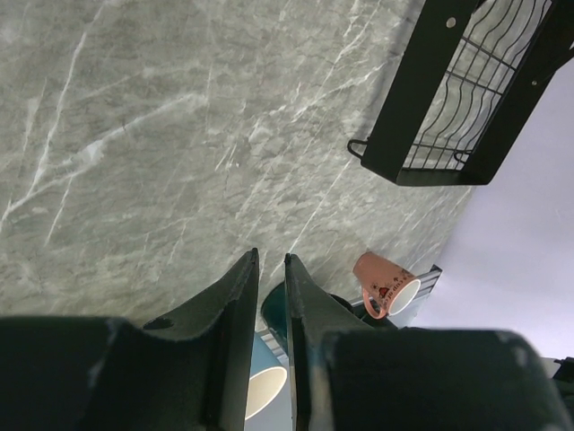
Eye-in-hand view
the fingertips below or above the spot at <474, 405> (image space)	above
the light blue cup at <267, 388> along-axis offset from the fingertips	2.0 centimeters
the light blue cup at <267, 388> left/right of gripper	left
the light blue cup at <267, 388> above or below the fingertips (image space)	below
